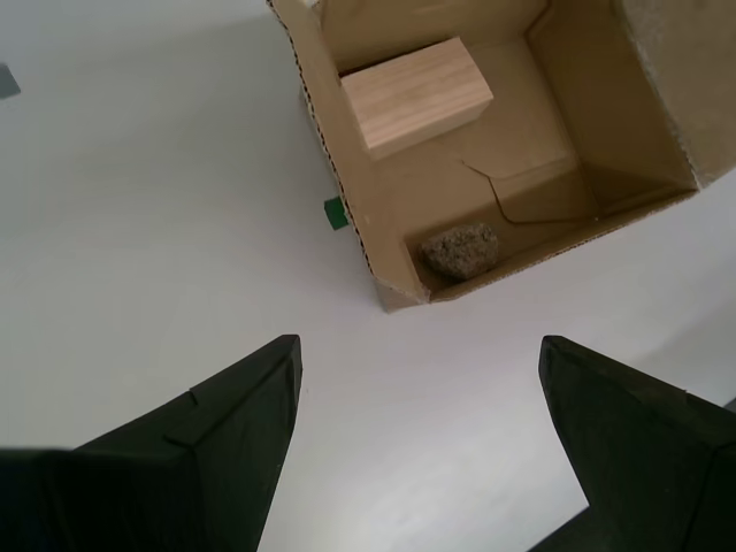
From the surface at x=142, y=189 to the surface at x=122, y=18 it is 14 cm.
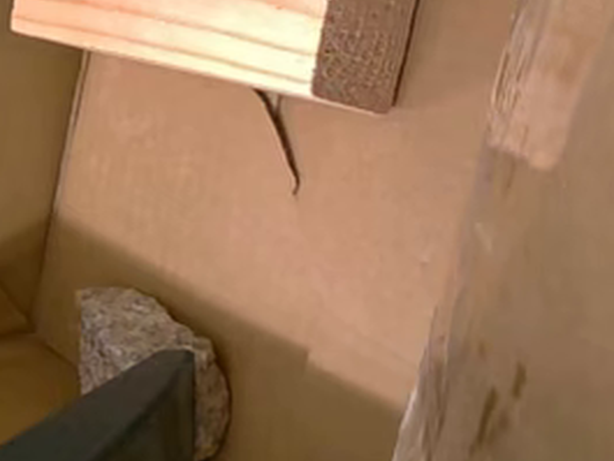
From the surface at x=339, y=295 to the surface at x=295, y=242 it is 2 cm.
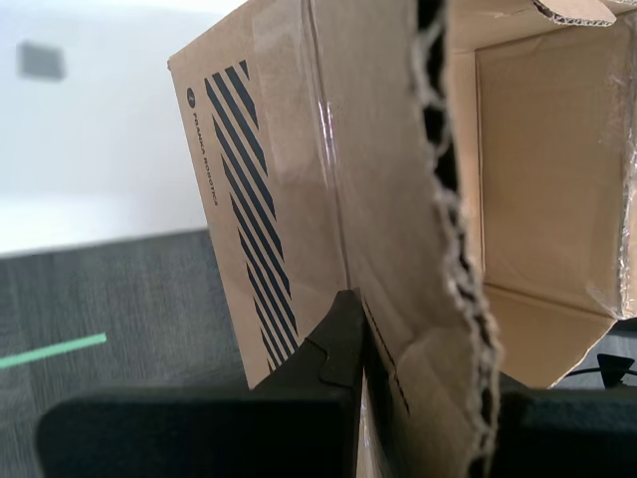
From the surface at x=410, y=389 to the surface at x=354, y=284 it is 4 cm.
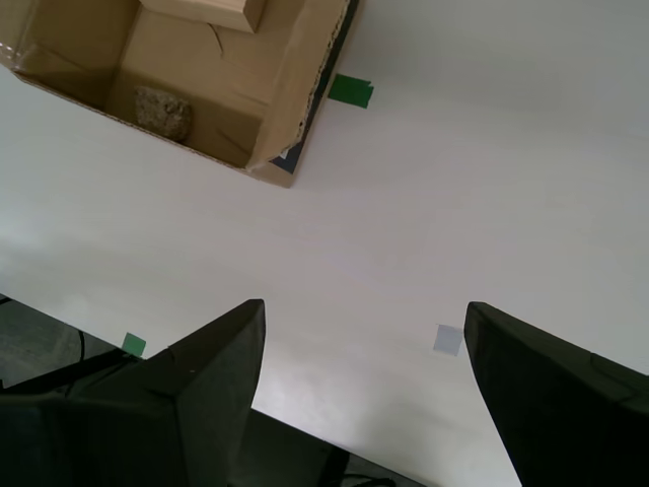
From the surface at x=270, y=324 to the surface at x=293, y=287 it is 4 cm.
